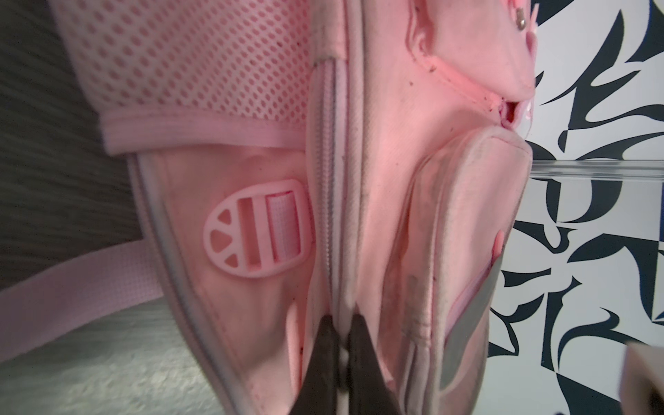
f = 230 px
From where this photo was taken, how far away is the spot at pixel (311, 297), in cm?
8.8 cm
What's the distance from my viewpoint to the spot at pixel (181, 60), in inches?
2.4 in
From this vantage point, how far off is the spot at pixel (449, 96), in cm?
9.7 cm
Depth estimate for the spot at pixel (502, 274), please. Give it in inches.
25.8 in
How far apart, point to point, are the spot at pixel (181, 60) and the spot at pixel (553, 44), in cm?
53.4 cm
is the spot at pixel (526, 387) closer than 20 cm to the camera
no
